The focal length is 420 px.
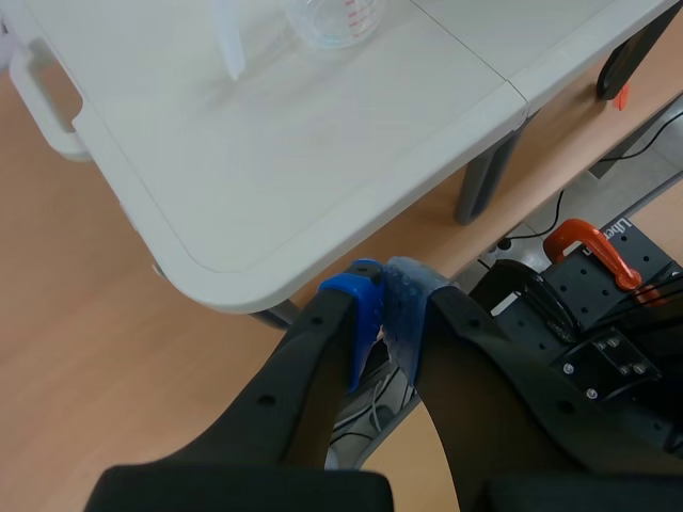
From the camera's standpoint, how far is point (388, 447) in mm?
427

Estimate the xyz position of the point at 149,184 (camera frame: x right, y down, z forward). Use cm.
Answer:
(-13.9, -5.7, 29.6)

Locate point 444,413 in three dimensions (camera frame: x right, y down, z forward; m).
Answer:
(0.023, 0.035, 0.099)

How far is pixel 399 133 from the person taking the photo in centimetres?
29.3

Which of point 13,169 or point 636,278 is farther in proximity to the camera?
point 13,169

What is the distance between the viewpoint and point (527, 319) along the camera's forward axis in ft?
1.443

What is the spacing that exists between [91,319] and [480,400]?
568mm

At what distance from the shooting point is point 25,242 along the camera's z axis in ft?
1.867

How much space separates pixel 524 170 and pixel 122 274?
525mm

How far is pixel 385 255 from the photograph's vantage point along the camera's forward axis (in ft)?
1.635

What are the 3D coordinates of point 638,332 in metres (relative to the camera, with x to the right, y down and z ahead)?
(0.250, 0.058, 0.354)

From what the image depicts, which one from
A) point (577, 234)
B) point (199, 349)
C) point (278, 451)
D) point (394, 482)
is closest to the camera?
point (278, 451)

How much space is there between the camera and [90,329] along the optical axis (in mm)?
524

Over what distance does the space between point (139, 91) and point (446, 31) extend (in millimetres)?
242

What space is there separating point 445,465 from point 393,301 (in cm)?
36.0

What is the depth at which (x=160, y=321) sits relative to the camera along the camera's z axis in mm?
516

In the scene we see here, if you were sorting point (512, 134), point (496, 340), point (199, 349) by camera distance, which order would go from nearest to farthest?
point (496, 340) → point (512, 134) → point (199, 349)

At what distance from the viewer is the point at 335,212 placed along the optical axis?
28.2 cm

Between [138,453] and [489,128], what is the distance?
49.4 cm

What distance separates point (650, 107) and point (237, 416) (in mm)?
646

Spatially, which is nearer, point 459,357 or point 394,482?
point 459,357

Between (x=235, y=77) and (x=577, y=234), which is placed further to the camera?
(x=577, y=234)

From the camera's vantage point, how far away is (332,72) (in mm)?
315
